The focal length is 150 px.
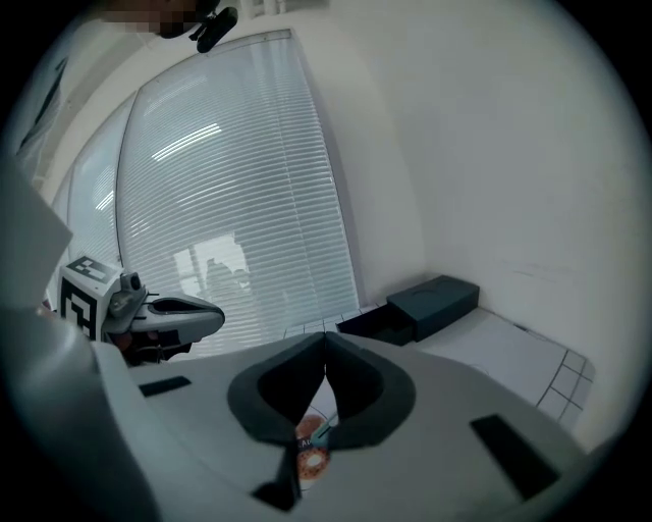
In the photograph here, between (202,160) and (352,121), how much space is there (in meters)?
0.600

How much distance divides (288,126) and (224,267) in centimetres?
58.1

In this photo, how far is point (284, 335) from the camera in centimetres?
47.6

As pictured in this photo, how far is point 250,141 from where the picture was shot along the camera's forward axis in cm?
46.0

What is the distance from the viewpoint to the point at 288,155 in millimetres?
485

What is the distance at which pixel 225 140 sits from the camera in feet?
1.460

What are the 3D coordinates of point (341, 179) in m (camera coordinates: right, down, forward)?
(0.052, -0.269, 0.485)

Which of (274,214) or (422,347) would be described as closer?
(422,347)

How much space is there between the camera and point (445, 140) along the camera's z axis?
0.302 meters

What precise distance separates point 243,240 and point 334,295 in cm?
38.9

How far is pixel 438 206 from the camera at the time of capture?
41.8 cm

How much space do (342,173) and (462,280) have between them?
513 mm

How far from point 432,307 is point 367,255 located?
0.267m

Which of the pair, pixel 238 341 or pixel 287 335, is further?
pixel 238 341

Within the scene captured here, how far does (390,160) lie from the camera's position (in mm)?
491

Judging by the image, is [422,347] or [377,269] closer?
[422,347]

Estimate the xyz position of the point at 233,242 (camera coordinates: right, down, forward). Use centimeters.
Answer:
(-33.3, -6.2, 50.3)

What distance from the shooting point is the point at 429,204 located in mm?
455

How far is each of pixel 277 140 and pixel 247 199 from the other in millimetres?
250

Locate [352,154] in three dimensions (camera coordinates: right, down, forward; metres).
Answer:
(0.093, -0.369, 0.476)

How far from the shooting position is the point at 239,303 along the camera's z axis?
528 millimetres
